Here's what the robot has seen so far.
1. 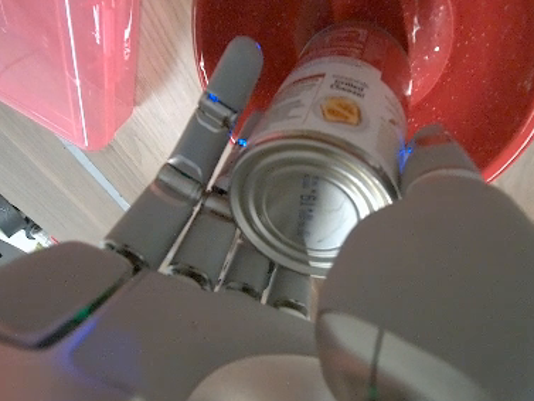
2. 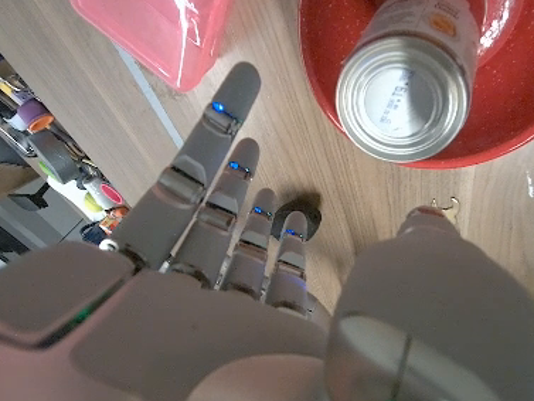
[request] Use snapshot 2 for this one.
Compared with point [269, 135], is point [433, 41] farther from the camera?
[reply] No
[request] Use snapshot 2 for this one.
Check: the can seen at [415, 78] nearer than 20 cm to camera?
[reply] Yes
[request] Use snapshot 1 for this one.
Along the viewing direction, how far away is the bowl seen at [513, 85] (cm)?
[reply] 13.4 cm
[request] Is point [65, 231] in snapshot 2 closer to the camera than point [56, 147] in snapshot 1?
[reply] No
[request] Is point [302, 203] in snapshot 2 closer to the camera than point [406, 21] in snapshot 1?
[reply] No
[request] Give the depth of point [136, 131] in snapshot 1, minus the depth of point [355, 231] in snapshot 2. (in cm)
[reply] -8.8 cm
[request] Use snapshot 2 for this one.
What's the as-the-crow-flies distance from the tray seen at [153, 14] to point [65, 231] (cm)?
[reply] 228.4 cm
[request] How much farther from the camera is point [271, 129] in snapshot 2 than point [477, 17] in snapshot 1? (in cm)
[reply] 20.2 cm
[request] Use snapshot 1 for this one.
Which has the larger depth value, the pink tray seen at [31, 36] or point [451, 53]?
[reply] The pink tray seen at [31, 36]
